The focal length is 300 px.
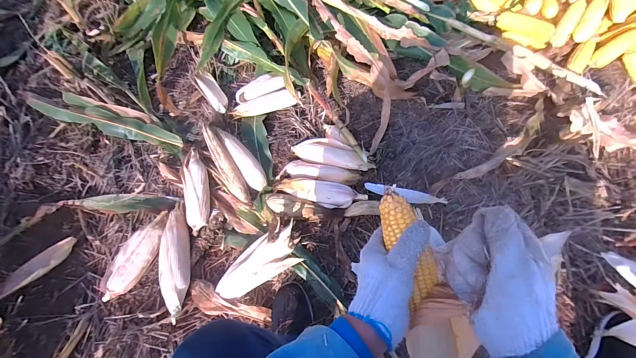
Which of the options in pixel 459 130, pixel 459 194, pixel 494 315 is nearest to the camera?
pixel 494 315

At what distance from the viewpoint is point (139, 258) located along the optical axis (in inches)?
31.92

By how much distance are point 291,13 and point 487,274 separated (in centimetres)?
109.4

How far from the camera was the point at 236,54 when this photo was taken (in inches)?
44.27

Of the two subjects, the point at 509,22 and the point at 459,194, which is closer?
the point at 459,194

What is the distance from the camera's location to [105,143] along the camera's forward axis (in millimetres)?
1038

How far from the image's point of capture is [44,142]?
3.417ft

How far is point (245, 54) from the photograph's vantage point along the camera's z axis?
1106 mm

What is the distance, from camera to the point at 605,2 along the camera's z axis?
1.150m

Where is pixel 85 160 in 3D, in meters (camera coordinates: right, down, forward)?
(-0.772, -0.063, 0.991)

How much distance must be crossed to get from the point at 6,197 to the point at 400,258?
124.3 centimetres

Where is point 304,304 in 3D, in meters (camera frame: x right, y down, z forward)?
(-0.034, 0.319, 0.758)

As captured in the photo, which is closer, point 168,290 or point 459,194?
point 168,290

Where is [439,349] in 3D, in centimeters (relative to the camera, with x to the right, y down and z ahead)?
(13.8, 19.3, 33.8)

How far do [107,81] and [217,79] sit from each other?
382mm

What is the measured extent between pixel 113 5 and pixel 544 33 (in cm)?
176.9

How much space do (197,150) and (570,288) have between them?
1.050m

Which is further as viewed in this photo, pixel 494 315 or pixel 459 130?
pixel 459 130

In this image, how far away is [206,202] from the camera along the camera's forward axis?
87.9 cm

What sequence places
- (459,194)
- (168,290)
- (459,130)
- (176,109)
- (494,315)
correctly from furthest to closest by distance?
(176,109) > (459,130) > (459,194) > (168,290) > (494,315)

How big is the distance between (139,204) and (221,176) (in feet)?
0.873

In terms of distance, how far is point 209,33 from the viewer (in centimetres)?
109.3

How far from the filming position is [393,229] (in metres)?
0.347
